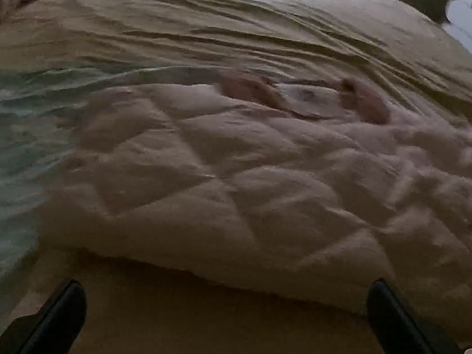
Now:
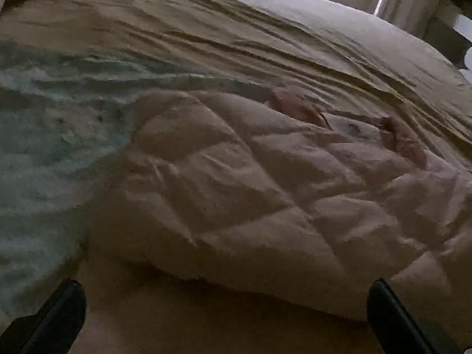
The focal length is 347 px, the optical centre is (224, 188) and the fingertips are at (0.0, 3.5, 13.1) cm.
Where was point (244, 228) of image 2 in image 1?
[155, 206]
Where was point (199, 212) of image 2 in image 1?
[123, 195]
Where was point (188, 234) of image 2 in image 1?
[108, 216]
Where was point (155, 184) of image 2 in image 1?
[85, 174]
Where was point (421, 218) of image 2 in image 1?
[367, 191]
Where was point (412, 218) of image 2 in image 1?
[356, 190]
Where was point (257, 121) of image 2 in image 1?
[187, 105]
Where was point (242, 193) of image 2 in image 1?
[158, 173]
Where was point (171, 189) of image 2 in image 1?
[98, 176]
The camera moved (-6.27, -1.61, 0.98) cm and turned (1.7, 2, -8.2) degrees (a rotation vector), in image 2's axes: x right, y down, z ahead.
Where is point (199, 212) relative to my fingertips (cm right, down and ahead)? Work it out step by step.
In image 1: (123, 195)
Lens distortion: small
Corrected for the turn = (123, 195) rotated by (-1.7, -2, 8.2) degrees = (109, 190)
Shift in x = 109 - 199 = -90 px
Pixels from centre = 109 - 224 = -115 px
Depth = (focal length × move right - pixels from centre × move ahead) / shift = (347 × (-6.27) - (-115) × 0.98) / (-90) = (-2175.69 - (-112.7)) / (-90) = -2062.99 / (-90) = 22.9 cm
Right of the camera = (x - centre x) × depth / focal length = (199 - 224) × 22.9 / 347 = -1.6 cm
Down from the camera = (y - centre y) × depth / focal length = (212 - 188) × 22.9 / 347 = 1.6 cm
Offset = (right, down, depth) - fingertips = (-1.6, 1.6, 22.9) - (0.0, 3.5, 13.1) = (-1.6, -1.9, 9.8) cm
Would closing now pinch that exact spot? no
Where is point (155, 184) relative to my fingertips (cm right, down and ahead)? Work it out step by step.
In image 1: (85, 174)
Lens distortion: too large to triangulate
Depth by eye ≈ 25.1 cm
Right of the camera = (x - centre x) × depth / focal length = (155 - 224) × 25.1 / 347 = -5.0 cm
Down from the camera = (y - centre y) × depth / focal length = (184 - 188) × 25.1 / 347 = -0.3 cm
Offset = (right, down, depth) - fingertips = (-5.0, -0.3, 25.1) - (0.0, 3.5, 13.1) = (-5.0, -3.8, 12.0) cm
Would closing now pinch that exact spot? no
